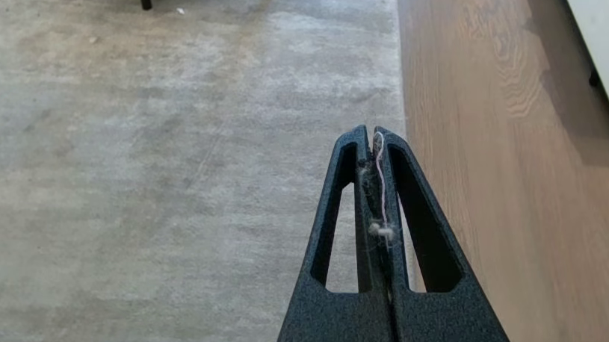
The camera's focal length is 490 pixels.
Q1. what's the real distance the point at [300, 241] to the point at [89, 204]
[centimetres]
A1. It's about 45.9 cm.

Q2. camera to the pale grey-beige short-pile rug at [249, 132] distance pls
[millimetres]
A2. It's roughly 1190 mm from the lens.

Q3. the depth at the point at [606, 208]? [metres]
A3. It's roughly 1.077 m from the lens.

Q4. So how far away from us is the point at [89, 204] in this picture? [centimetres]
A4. 106.6 cm or so.

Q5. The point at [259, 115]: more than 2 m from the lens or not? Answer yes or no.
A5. No.

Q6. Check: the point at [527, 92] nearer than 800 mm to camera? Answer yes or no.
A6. No.

